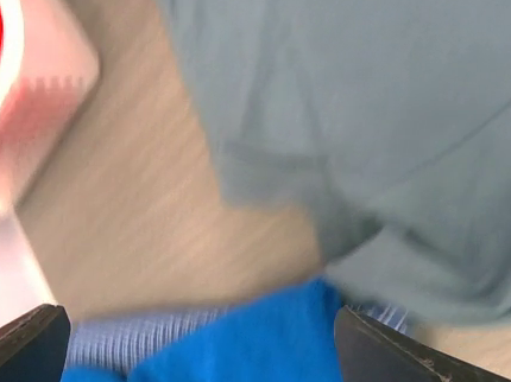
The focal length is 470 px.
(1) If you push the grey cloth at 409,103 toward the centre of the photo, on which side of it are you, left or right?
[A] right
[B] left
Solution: [A]
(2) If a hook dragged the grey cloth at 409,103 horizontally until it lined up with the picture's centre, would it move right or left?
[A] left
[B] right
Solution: [A]
